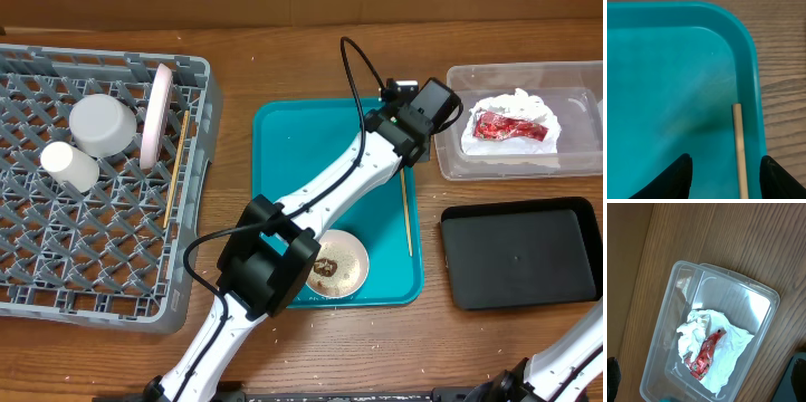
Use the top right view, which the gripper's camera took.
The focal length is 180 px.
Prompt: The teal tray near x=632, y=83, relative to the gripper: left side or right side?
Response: Left

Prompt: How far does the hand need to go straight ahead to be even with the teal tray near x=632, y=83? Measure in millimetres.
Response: ~72mm

